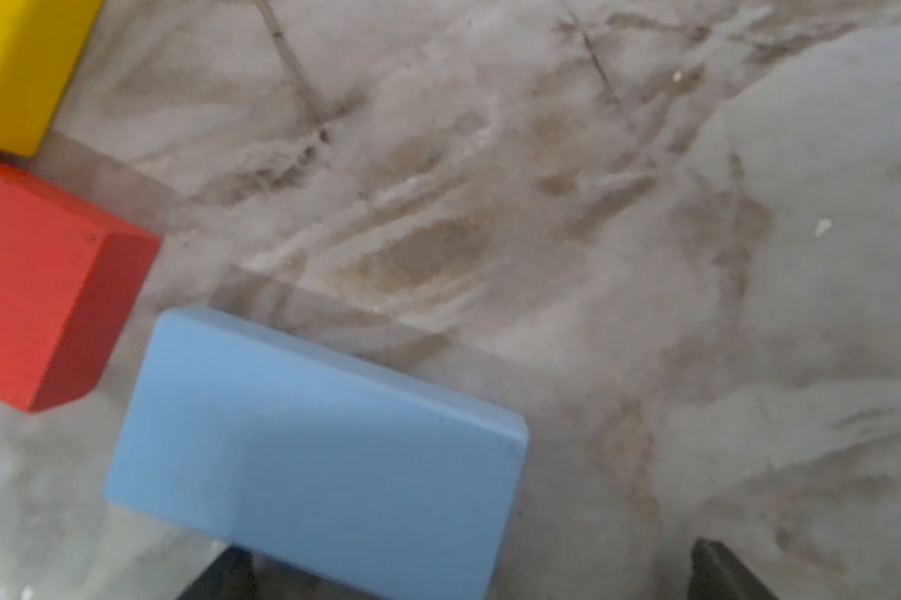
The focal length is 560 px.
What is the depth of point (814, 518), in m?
0.098
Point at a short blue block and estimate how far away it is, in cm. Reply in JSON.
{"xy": [285, 448], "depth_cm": 8.4}
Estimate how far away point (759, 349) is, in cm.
9.9
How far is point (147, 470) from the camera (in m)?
0.084
